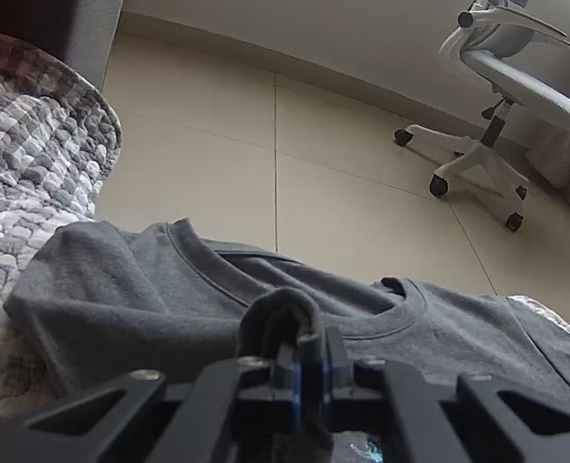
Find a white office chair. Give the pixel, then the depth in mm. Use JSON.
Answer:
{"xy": [498, 63], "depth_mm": 1454}

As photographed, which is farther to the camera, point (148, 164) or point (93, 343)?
point (148, 164)

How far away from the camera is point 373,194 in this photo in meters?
1.37

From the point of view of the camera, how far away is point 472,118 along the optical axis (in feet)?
6.83

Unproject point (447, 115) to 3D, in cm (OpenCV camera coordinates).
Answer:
(73.6, -52.9, 207.7)

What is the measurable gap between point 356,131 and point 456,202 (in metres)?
0.45

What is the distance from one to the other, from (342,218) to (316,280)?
2.936 feet

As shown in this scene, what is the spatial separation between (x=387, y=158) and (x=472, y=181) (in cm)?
32.1

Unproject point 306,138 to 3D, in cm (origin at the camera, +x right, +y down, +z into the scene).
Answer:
(6.7, -29.7, 153.2)

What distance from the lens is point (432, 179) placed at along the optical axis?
59.75 inches

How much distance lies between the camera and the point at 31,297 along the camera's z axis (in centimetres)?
20.1

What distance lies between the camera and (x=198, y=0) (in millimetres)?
1778

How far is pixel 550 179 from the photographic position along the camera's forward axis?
78.63 inches

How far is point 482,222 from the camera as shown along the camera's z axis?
148.6 cm

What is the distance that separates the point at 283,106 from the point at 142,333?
5.144ft

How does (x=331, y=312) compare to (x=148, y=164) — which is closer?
(x=331, y=312)

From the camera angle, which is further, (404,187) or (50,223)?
(404,187)

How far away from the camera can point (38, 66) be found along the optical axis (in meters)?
0.44
